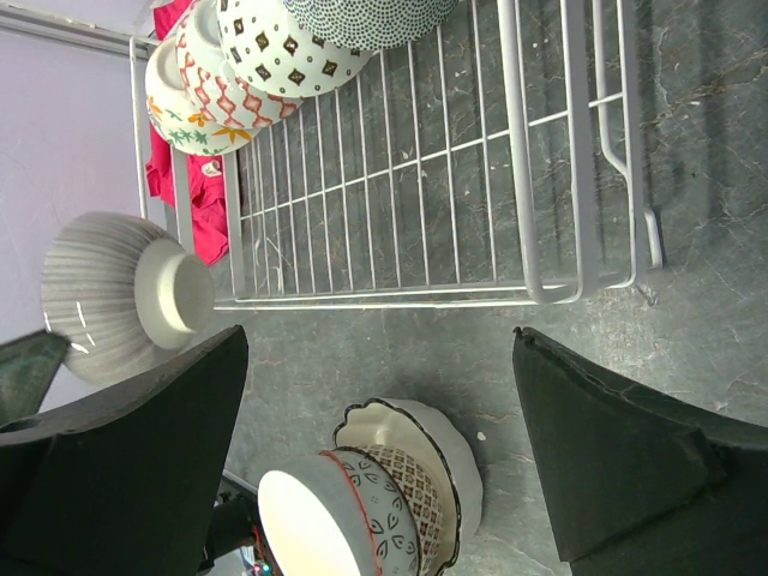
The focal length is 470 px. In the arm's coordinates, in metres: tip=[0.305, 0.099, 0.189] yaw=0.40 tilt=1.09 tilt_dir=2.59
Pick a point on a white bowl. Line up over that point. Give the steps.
White bowl: at (180, 120)
Going straight down, the gripper lands at: (610, 302)
Gap right in the picture ~ -0.317 m
Gap up in the picture ~ 0.144 m
Picture right, in the arm's axes = (cos(yaw), sin(yaw)) = (cos(0.40), sin(0.40)) = (0.921, 0.389)
Picture up, in the arm's axes = (-sin(yaw), cos(yaw)) = (-0.389, 0.921)
Move = gap right * picture right + gap up * picture up = -0.317 * (0.921, 0.389) + 0.144 * (-0.389, 0.921) = (-0.348, 0.009) m
Goal = tip + move = (0.305, 0.099) + (-0.348, 0.009) = (-0.043, 0.108) m
Distance to move = sqrt((-0.348)**2 + 0.009**2) = 0.348 m
Lined up before moving (within 0.02 m)? 0.348 >= 0.02, so no
